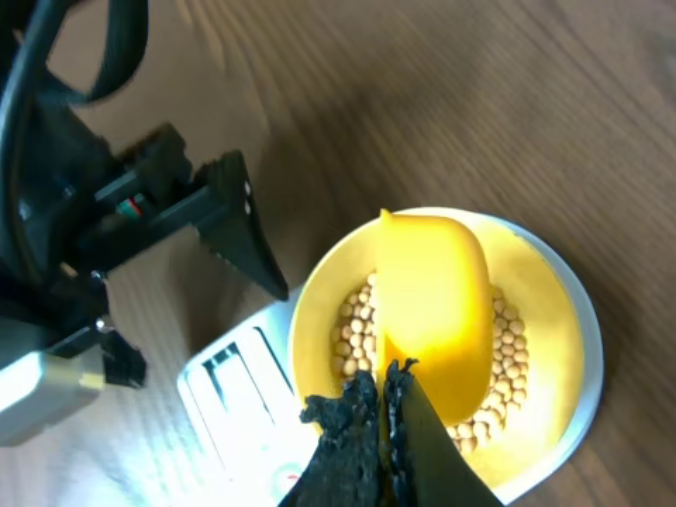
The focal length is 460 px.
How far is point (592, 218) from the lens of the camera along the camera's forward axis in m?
0.268

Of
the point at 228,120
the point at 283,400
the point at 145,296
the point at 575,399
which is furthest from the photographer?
the point at 228,120

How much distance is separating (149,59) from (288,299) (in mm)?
265

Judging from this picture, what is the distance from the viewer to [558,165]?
0.931 ft

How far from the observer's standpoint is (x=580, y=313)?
0.217 m

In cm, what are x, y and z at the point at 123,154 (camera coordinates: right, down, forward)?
(-9.3, -4.3, 20.5)

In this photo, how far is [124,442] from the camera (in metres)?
0.284

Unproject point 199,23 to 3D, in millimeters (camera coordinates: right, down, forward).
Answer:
(-116, -194, 389)

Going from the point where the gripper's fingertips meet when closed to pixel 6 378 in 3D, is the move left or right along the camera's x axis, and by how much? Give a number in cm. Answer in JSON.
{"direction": "left", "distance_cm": 9.9}

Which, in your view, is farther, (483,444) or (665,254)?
(665,254)

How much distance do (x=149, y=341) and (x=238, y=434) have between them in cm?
9.3

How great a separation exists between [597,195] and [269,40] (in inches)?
10.67

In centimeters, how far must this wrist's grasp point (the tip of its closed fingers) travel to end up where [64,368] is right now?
9.6

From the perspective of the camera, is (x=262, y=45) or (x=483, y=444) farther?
(x=262, y=45)

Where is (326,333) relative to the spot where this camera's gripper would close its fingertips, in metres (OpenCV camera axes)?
(-0.011, 0.002, 0.117)

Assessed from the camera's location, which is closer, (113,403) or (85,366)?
(85,366)

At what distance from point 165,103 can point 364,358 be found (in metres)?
0.270

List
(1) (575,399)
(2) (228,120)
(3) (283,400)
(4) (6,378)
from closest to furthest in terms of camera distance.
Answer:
(4) (6,378), (1) (575,399), (3) (283,400), (2) (228,120)

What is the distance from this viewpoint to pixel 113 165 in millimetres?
194

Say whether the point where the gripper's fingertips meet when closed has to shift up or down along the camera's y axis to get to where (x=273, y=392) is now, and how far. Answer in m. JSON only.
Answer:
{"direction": "down", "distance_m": 0.042}

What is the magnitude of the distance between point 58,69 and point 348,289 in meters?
0.352

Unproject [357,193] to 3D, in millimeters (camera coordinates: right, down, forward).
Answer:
(13, -40, 306)

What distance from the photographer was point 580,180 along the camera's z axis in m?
0.277

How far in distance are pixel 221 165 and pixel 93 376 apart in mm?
96

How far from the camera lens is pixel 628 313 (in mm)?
247

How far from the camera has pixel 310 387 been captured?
199mm

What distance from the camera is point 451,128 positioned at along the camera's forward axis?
0.308 meters
